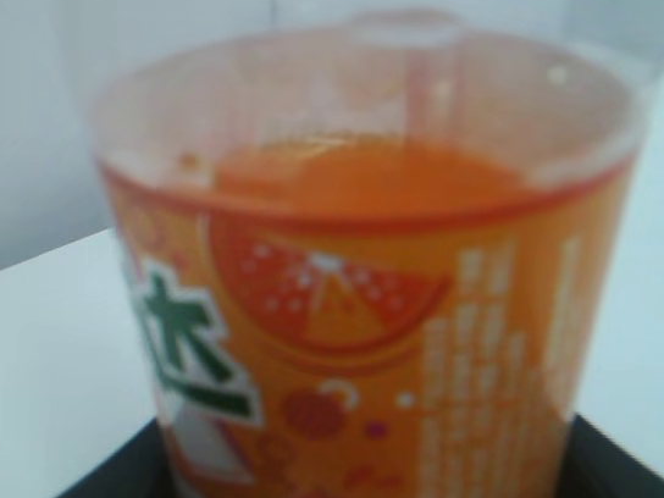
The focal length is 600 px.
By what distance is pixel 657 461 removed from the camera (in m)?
0.215

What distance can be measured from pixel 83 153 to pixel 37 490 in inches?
9.38

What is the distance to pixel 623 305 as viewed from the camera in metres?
0.289

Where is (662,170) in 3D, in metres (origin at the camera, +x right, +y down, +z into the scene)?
(0.225, -0.054, 0.406)

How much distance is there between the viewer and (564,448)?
0.297 feet

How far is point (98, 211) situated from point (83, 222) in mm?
12

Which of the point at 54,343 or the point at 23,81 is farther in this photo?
the point at 23,81

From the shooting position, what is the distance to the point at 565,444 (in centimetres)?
9.1

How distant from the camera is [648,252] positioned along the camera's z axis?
325 mm

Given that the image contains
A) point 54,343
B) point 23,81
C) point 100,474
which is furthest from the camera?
point 23,81

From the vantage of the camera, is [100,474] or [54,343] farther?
[54,343]

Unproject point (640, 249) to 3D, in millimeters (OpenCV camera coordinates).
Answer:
(170, 0, 328)

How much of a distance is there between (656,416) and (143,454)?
21.0cm

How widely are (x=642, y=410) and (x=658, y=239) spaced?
13.8 cm

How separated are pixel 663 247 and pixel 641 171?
9.7cm

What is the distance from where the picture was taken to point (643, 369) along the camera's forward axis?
25.2 centimetres

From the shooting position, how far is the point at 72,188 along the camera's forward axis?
0.403 metres

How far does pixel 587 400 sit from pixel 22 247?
34.4 cm

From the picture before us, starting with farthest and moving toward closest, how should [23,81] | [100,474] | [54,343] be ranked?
1. [23,81]
2. [54,343]
3. [100,474]

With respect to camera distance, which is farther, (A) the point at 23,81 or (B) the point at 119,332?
(A) the point at 23,81

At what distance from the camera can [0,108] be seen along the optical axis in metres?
0.357

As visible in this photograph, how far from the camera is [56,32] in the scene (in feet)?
1.184

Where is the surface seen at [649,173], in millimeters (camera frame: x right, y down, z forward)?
(216, -51, 403)
